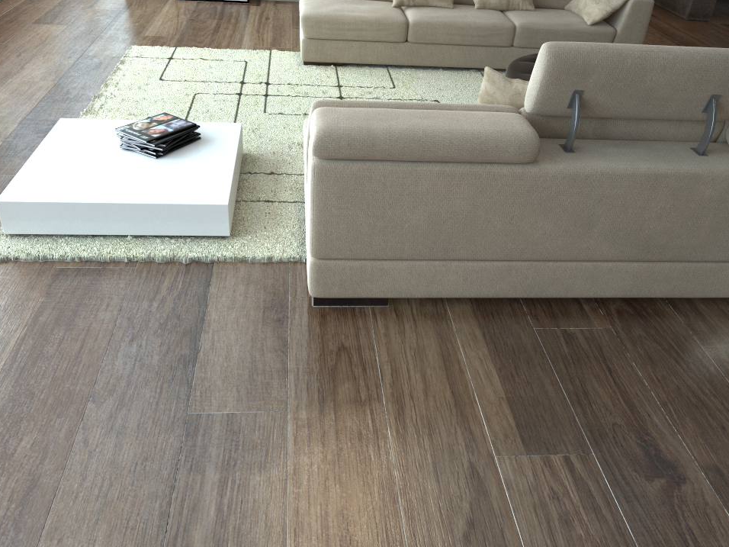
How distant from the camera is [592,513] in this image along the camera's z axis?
1.82 metres

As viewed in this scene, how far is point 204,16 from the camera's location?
6.06 meters

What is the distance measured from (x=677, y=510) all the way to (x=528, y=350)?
72 centimetres

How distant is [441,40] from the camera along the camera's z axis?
4.92 metres

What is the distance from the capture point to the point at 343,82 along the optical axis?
4687 millimetres

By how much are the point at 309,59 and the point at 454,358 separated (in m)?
3.28

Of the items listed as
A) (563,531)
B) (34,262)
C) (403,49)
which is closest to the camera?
(563,531)

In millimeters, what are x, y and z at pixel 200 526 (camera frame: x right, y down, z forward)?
(-416, 641, 1711)

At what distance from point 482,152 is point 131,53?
3.62 meters

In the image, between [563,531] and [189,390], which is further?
[189,390]

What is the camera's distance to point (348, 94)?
4.47m

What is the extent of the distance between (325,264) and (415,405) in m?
0.61

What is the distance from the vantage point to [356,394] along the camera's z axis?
7.04ft

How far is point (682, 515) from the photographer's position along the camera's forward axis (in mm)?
1829

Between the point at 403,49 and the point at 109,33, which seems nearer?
the point at 403,49

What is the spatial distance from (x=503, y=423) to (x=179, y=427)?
98 cm

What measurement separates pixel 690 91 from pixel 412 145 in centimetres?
102

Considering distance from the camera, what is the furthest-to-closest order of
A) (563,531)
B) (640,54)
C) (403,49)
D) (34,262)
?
(403,49)
(34,262)
(640,54)
(563,531)

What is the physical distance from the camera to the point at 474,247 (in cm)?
242

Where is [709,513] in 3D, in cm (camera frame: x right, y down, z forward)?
(95, 66, 184)

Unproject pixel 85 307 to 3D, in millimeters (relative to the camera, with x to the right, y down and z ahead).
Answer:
(-1003, 121, 2438)

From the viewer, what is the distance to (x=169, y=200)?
9.05 feet

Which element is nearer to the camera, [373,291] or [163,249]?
[373,291]
